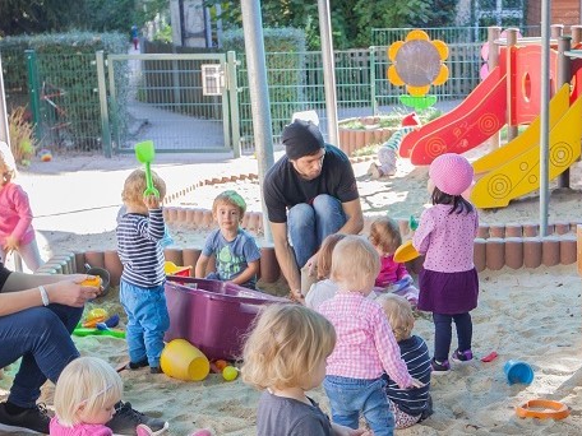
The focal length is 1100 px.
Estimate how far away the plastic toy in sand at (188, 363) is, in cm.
479.3
